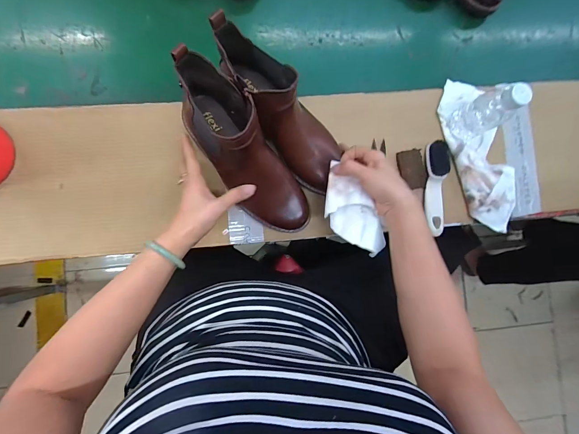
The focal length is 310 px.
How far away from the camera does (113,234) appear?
1.664 ft

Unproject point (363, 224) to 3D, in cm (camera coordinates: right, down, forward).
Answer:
(10.8, 1.1, 45.7)

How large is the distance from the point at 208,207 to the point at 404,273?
0.27 metres

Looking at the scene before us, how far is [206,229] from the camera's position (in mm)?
406

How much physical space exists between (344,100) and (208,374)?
0.48m

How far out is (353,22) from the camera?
0.60 m

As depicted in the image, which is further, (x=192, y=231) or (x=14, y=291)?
(x=14, y=291)

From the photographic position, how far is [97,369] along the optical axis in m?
0.33

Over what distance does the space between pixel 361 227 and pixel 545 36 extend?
56.5 cm

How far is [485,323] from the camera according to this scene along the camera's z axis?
4.380 feet

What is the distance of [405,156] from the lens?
1.814ft

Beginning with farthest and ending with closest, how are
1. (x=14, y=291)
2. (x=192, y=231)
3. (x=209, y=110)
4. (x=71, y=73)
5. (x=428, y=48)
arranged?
(x=14, y=291), (x=428, y=48), (x=71, y=73), (x=209, y=110), (x=192, y=231)

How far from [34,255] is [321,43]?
60.4 cm

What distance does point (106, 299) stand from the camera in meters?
0.35

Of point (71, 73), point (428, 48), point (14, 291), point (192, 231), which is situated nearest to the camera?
point (192, 231)

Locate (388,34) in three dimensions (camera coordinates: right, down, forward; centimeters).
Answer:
(18.9, -35.0, 60.1)

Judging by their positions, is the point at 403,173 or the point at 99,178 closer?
the point at 99,178

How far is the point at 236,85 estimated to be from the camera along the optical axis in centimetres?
38.6

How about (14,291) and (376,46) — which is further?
(14,291)

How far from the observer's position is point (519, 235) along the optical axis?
1259 mm

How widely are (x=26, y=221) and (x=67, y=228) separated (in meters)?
0.06

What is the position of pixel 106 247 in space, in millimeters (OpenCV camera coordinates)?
(-297, 50, 507)

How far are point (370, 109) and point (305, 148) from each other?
0.17 m
